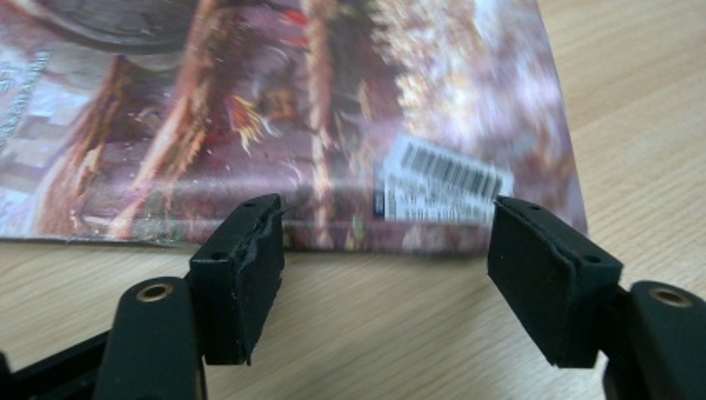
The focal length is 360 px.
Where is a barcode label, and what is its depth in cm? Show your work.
Position in the image: (445, 185)
Edges: (430, 221), (455, 153)
Size in the image = sqrt((455 - 430)^2 + (221 - 153)^2) = 72 px
Physical size ≈ 2.5 cm
Depth = focal length * physical size / size in the image = 360 * 2.5 / 72 = 12.5 cm
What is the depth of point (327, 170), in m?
0.11
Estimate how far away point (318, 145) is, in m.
0.11
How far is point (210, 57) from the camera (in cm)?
13.1
